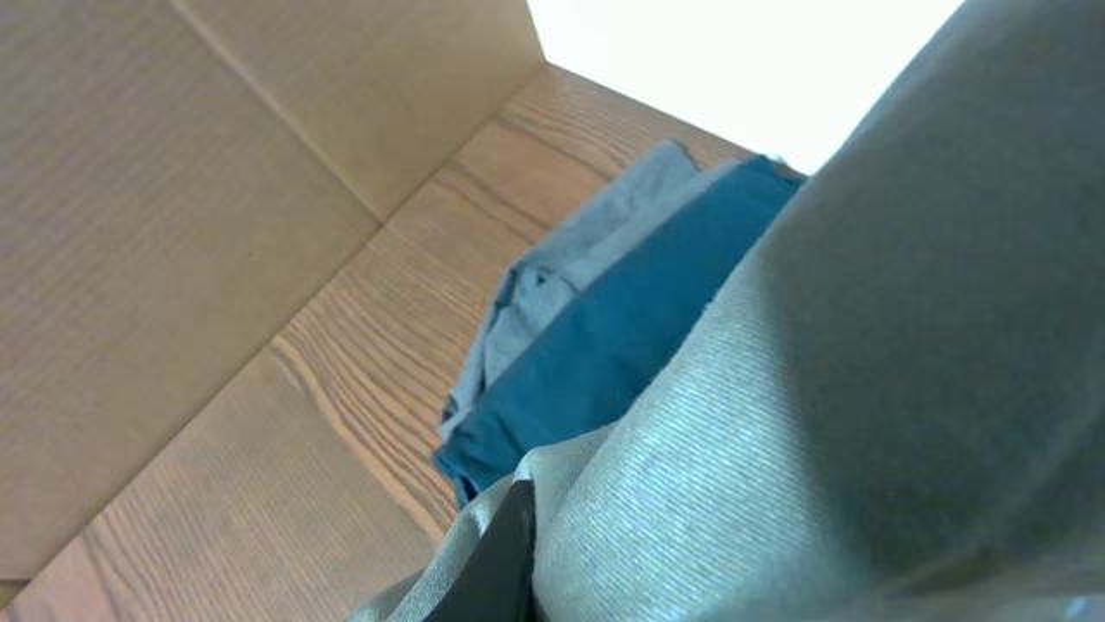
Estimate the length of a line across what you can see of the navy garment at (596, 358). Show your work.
True size ≈ 27.1 cm
Endpoints: (459, 503), (774, 171)
Apparent size = √((774 - 459)² + (503 - 171)²) = 458 px
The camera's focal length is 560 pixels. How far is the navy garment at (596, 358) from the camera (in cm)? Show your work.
Depth = focal length · true size / apparent size = 560 · 27.1 / 458 = 33.1 cm
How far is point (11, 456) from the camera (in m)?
0.362
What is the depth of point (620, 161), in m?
0.449
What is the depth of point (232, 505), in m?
0.398
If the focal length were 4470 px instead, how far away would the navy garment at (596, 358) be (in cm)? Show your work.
Depth = focal length · true size / apparent size = 4470 · 27.1 / 458 = 264.5 cm
